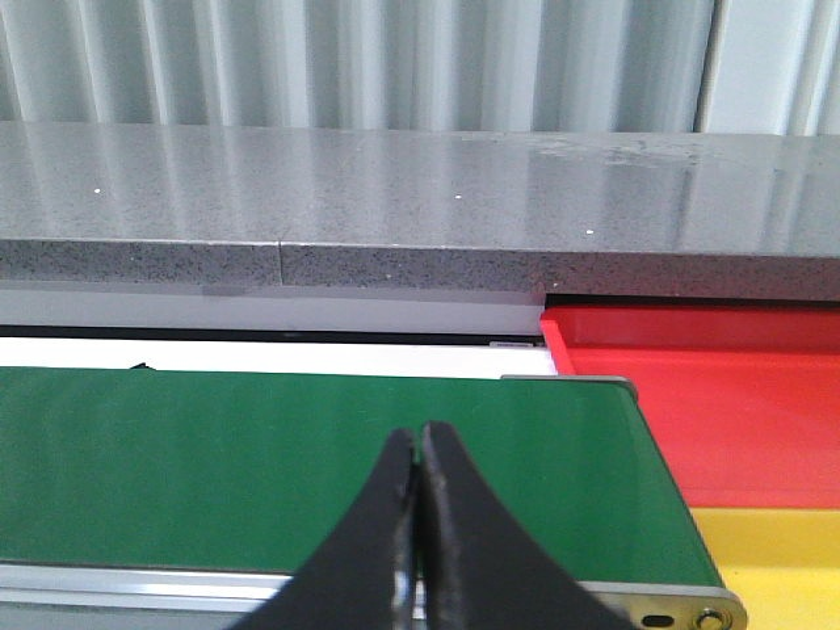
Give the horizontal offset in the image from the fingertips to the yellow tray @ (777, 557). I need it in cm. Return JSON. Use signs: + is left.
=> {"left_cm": -18.1}
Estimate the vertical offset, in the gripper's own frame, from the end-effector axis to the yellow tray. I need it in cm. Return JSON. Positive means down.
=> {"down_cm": 17.0}
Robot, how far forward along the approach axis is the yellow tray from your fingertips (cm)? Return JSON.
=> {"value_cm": 17.0}
